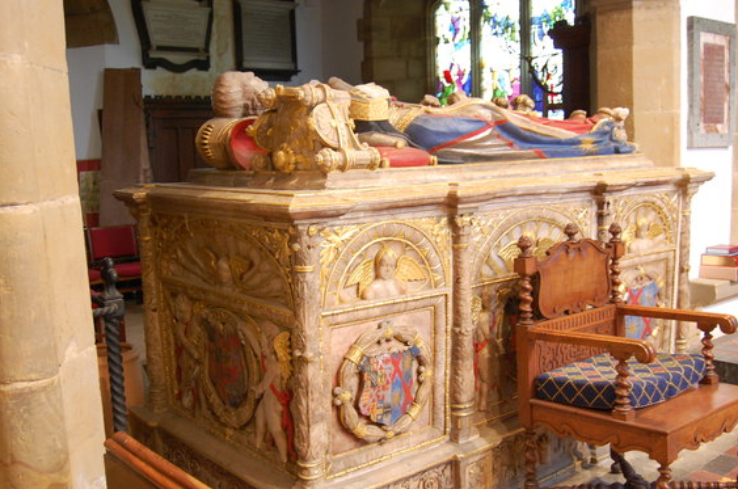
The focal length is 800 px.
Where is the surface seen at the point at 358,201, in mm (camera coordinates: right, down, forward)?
(-35, -145, 2689)

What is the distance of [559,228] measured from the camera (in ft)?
11.7

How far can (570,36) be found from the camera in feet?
18.3

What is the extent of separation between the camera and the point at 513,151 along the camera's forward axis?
366 centimetres

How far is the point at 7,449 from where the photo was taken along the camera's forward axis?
161 cm

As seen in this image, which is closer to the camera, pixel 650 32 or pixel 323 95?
pixel 323 95

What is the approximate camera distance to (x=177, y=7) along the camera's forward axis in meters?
7.92

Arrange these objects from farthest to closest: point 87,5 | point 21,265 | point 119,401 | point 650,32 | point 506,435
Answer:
point 87,5 > point 650,32 > point 506,435 > point 119,401 > point 21,265

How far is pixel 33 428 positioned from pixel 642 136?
4.30m

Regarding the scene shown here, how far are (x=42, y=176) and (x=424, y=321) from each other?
5.75ft

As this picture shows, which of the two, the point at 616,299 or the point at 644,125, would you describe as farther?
the point at 644,125

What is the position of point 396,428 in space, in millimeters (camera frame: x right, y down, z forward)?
(104, 694, 3008)

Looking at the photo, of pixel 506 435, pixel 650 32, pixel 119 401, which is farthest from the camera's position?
pixel 650 32

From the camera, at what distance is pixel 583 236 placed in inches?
144

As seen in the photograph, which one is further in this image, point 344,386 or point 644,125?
point 644,125

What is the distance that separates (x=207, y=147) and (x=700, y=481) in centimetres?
248

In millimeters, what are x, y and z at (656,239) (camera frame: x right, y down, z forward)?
(1471, -27, 4066)

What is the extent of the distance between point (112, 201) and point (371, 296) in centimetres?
527

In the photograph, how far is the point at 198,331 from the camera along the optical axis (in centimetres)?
335

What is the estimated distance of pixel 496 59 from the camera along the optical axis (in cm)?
839

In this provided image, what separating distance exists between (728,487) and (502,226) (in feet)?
4.56

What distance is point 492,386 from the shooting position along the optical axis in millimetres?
3361

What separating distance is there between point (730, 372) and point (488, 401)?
6.63 feet
